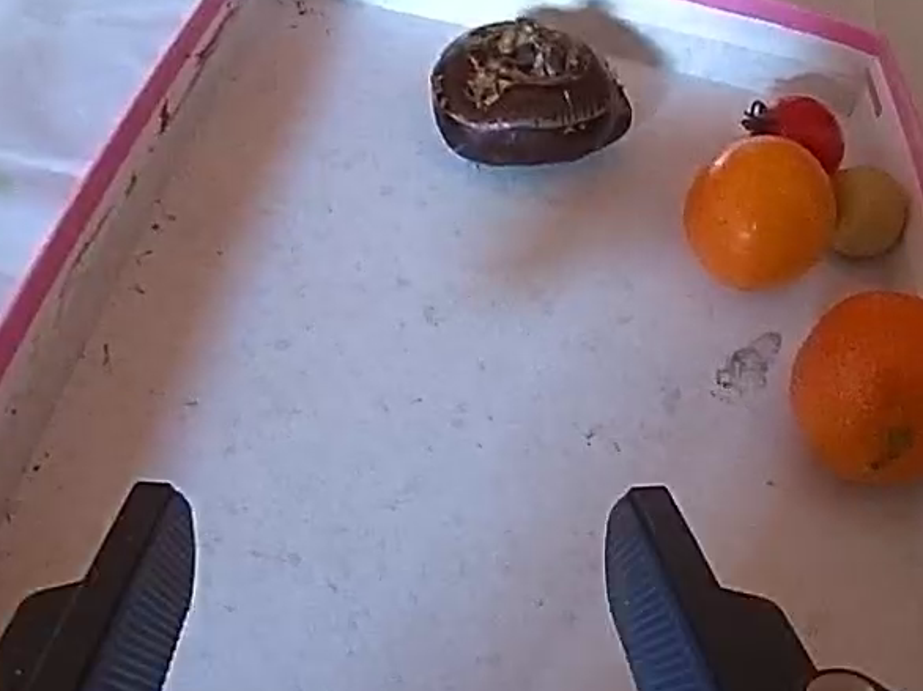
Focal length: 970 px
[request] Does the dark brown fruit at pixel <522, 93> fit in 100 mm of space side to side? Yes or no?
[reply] Yes.
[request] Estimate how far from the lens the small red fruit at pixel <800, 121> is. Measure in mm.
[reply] 233 mm.
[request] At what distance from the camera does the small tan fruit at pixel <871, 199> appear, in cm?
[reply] 21.9 cm.
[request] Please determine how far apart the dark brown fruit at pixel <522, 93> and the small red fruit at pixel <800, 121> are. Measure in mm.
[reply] 75 mm.
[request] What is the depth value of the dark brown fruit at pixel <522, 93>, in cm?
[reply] 22.6 cm.
